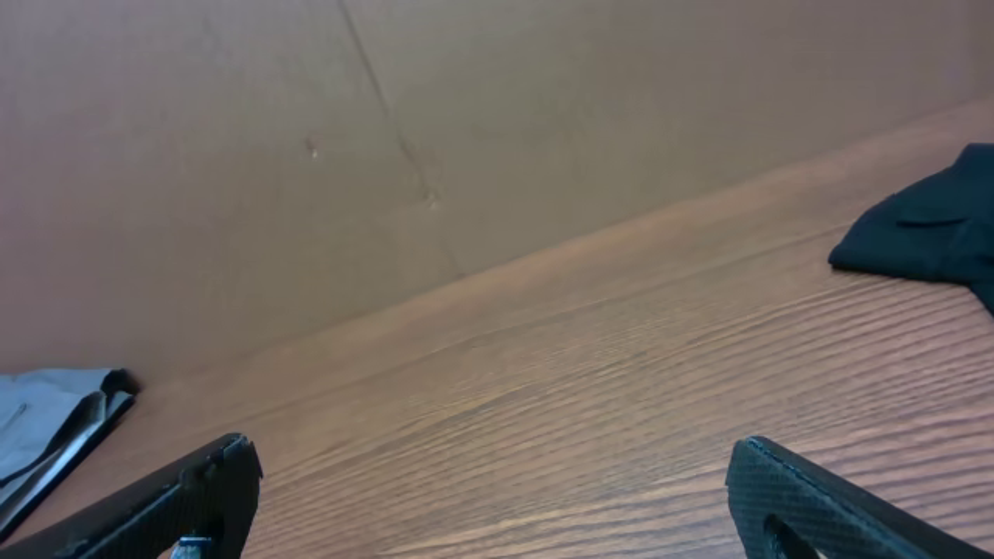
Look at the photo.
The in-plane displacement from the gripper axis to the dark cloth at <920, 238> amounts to 0.312m to the right and 0.055m down.
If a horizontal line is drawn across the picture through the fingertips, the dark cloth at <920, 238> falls above it.
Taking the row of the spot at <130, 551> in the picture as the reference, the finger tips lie above it.
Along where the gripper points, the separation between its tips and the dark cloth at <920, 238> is 0.276m.
